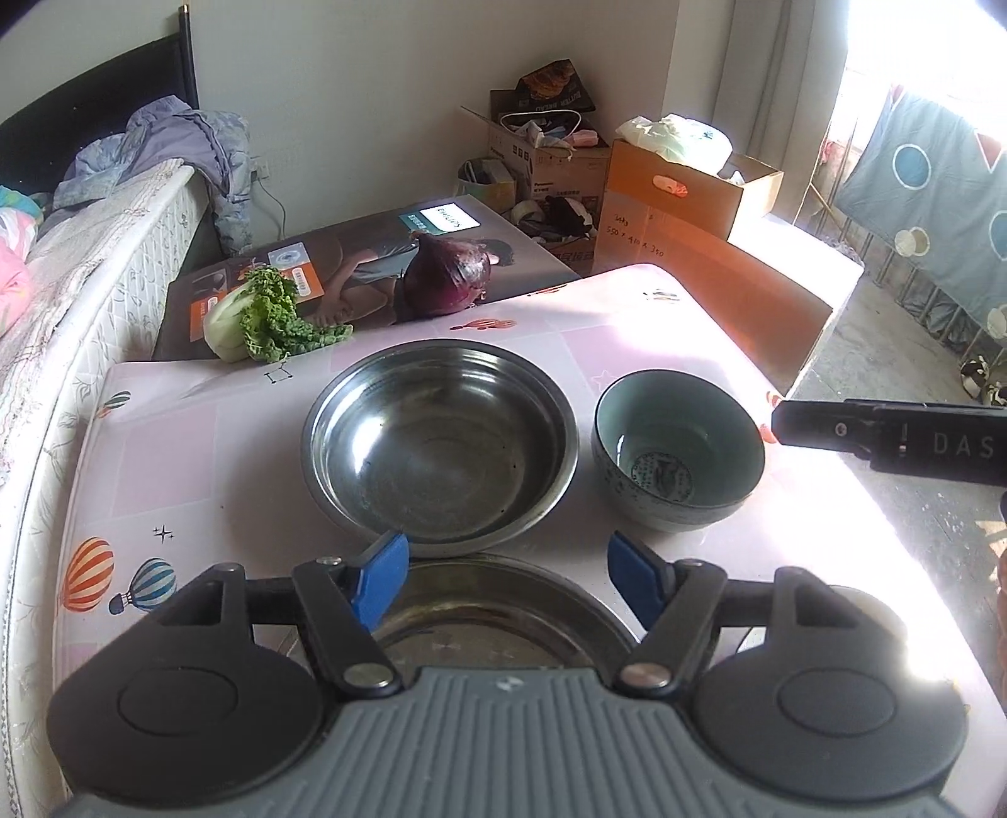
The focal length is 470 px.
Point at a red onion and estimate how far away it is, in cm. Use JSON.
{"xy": [445, 277], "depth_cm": 46.0}
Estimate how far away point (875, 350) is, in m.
1.31
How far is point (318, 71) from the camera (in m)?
1.11
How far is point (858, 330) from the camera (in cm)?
137.5
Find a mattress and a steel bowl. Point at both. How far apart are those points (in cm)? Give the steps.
Mattress: at (124, 248), depth ≈ 54.4 cm
Steel bowl: at (449, 444), depth ≈ 32.2 cm
Gap in the image plane ≈ 67.4 cm
Depth gap = 54.4 - 32.2 = 22.2 cm
Straight-line distance = √(gap in the image plane² + depth gap²) = √(67.4² + 22.2²) = 71.0 cm
